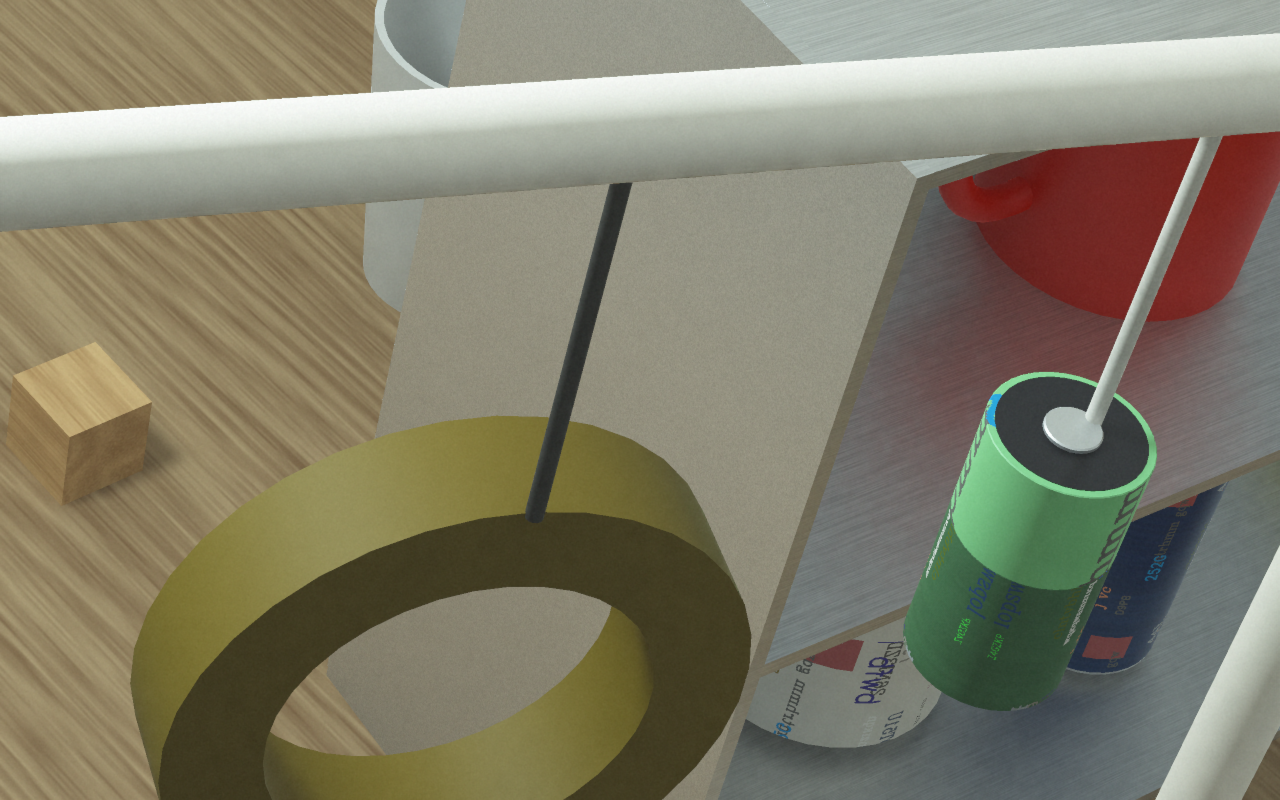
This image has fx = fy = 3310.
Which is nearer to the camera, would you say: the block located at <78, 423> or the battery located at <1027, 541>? The battery.
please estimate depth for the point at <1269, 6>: 79.0 cm.
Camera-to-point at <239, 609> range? 58.2 cm.
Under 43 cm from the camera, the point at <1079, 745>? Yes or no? No.
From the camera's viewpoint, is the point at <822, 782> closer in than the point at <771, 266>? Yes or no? No.
